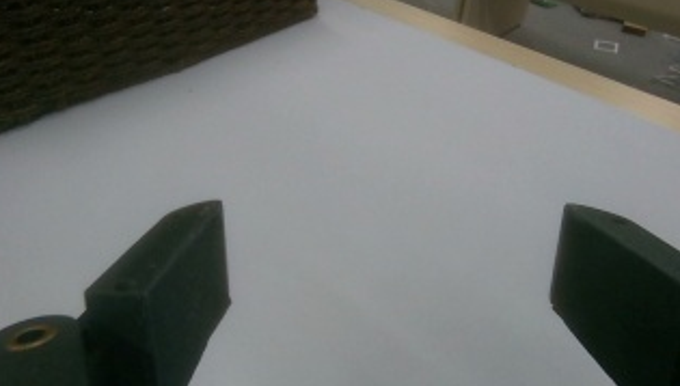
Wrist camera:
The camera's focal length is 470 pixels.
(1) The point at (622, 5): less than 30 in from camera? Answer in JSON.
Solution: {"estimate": false}
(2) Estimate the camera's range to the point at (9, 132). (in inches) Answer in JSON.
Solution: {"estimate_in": 13.6}
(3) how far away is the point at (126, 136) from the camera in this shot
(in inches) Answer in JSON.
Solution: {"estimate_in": 13.6}
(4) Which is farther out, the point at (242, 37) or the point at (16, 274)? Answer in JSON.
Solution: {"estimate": "point at (242, 37)"}
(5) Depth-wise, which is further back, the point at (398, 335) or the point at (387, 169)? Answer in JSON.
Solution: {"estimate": "point at (387, 169)"}
